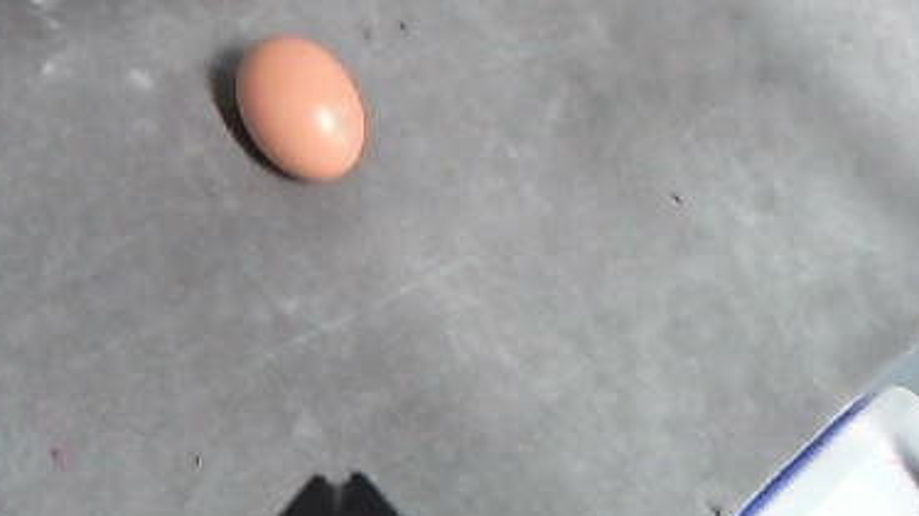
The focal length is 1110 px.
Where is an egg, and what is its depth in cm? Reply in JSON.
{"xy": [298, 99], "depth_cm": 41.1}
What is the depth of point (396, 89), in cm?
48.8
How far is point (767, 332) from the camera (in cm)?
54.1
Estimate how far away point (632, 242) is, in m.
0.523
